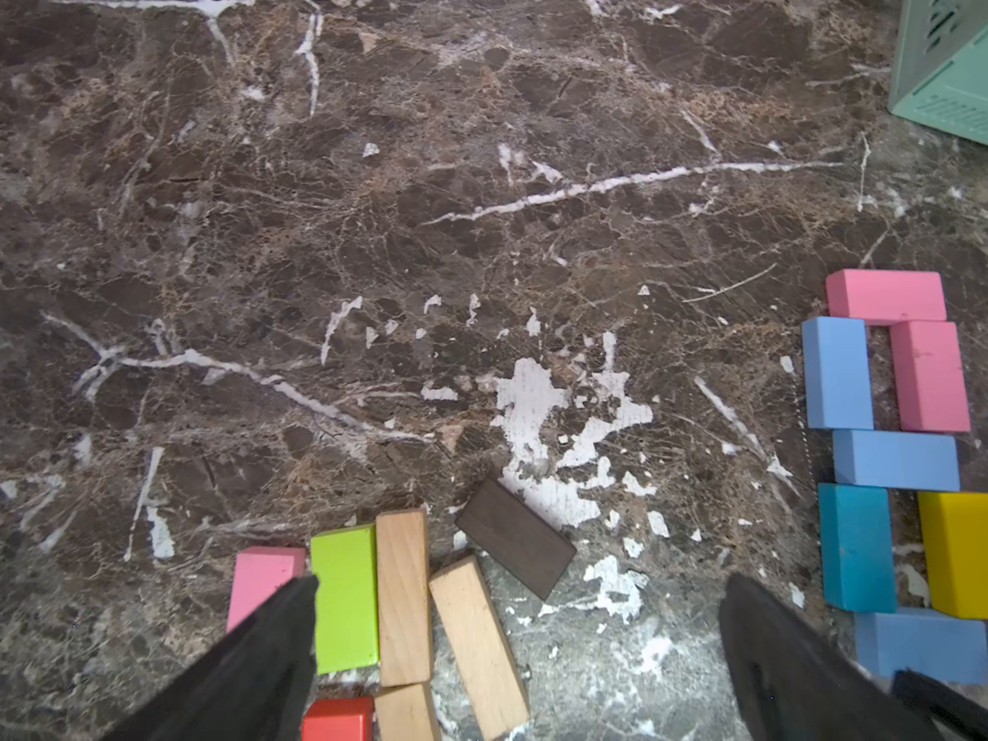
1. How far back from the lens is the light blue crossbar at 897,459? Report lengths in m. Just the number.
0.240
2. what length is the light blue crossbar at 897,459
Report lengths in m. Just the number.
0.067
